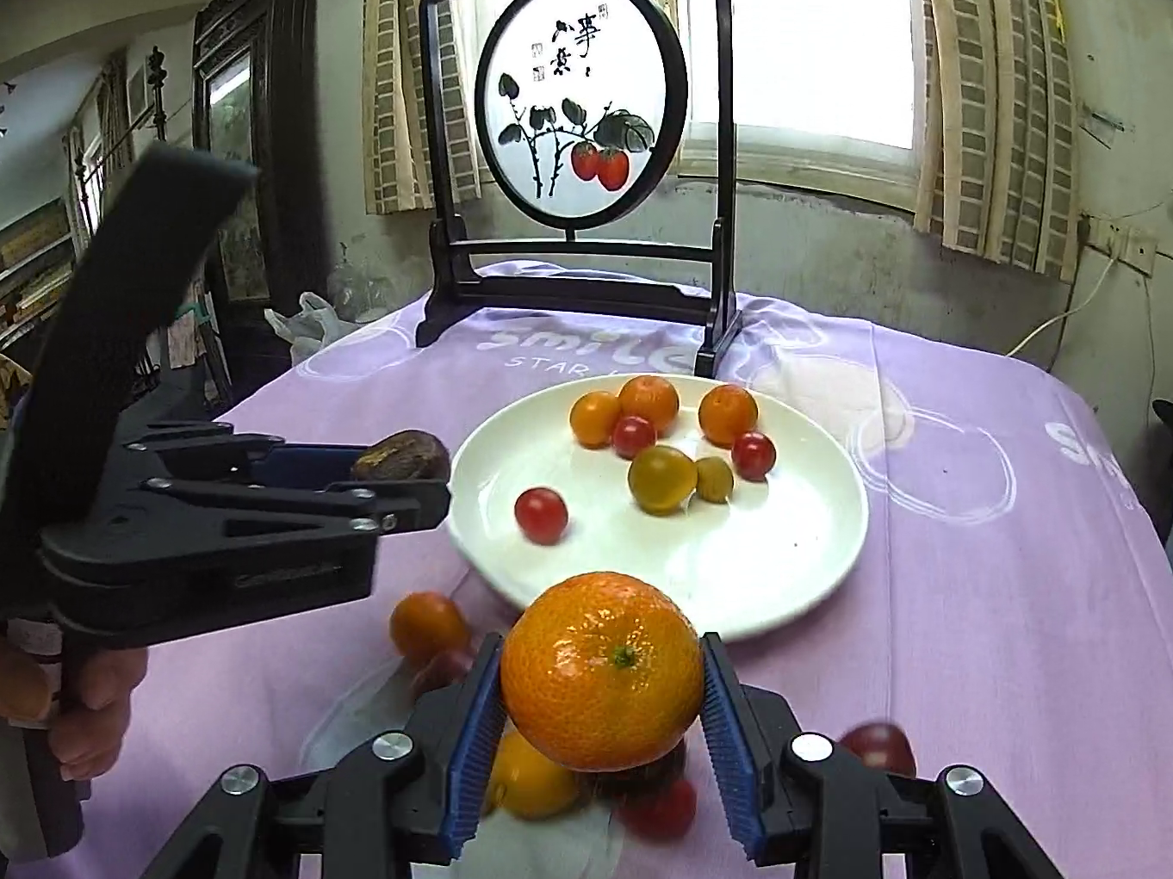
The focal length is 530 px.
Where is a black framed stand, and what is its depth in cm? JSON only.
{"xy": [460, 293], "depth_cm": 61.8}
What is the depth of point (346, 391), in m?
0.490
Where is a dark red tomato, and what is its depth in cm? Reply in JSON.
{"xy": [541, 514], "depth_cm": 29.5}
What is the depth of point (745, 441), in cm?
34.3
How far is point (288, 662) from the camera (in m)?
0.251
